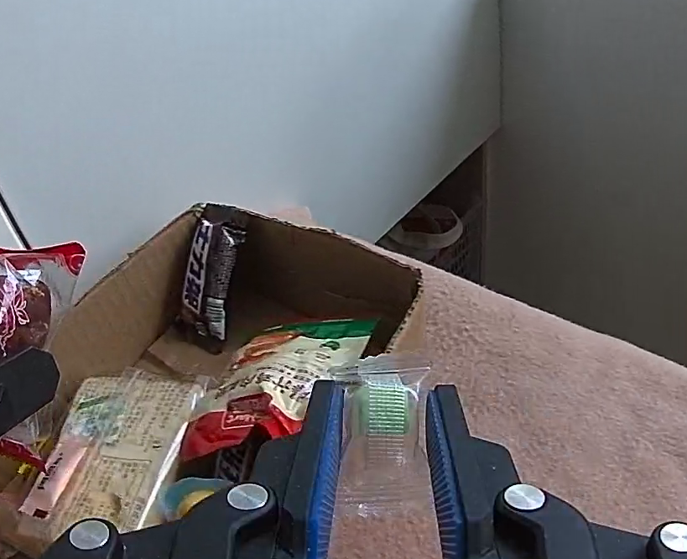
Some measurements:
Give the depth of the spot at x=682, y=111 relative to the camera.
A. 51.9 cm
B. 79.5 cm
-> A
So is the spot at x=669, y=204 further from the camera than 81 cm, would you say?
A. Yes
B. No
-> B
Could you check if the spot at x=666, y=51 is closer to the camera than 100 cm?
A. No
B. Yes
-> B
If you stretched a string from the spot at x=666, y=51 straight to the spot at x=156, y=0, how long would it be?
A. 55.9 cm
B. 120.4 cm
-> A
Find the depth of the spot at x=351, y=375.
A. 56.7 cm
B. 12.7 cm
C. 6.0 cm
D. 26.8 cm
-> B
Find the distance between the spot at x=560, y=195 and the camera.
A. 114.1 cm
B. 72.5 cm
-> B
